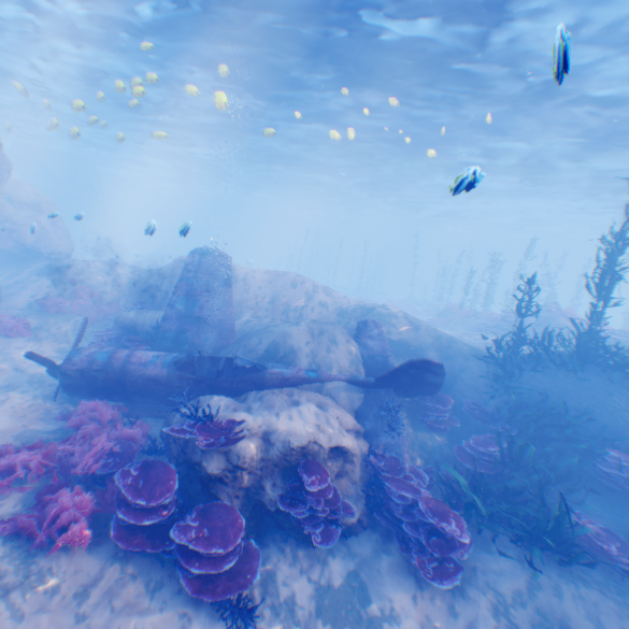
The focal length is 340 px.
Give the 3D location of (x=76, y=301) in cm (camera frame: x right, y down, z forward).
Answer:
(-1069, -59, 1508)

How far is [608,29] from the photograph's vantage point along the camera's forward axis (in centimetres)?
1094

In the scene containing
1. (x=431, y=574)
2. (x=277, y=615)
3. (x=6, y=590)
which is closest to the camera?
(x=6, y=590)

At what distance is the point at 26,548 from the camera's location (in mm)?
5468

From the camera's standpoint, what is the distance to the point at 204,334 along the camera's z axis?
11820 millimetres

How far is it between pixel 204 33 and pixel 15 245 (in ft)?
53.9

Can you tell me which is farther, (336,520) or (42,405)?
(42,405)

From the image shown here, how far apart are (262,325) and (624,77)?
1670 cm

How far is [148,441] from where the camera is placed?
8772 mm

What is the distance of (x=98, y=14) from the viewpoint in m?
13.5

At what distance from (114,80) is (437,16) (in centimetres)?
1836

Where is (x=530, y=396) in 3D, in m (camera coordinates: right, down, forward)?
(6.44, 2.42, 10.61)

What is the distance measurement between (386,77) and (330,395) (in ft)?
47.7

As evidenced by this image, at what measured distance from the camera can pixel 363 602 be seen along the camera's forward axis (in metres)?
6.36

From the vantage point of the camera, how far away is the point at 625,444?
9.51 meters

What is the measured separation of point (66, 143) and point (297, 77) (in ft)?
119

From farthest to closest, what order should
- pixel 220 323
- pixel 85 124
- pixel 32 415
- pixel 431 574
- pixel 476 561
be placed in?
pixel 85 124, pixel 220 323, pixel 32 415, pixel 476 561, pixel 431 574

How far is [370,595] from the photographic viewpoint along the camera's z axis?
649 centimetres

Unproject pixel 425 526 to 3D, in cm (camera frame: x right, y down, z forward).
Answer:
(214, 411, 692)

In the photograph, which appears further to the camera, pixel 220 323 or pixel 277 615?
pixel 220 323

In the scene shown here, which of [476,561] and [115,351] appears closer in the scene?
[476,561]

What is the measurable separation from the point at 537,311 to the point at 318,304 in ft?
26.6

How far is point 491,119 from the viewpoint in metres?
18.2
